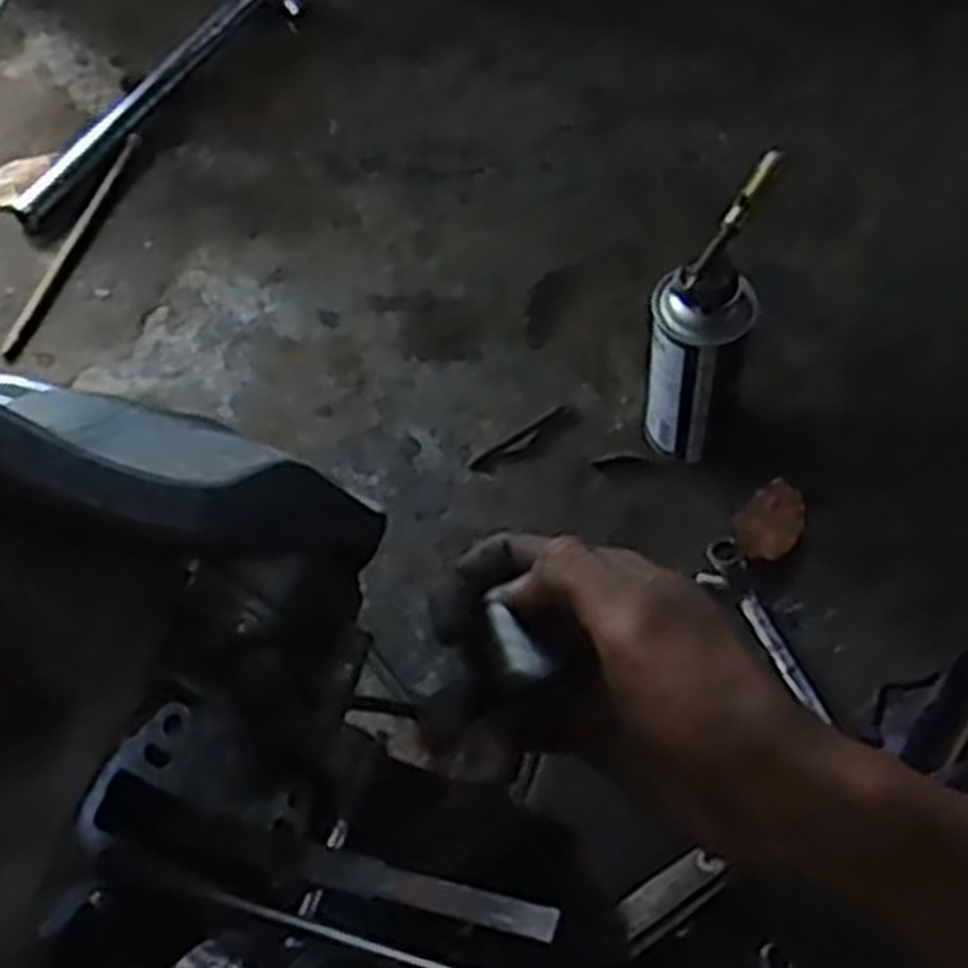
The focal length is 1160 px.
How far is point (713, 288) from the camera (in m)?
0.766
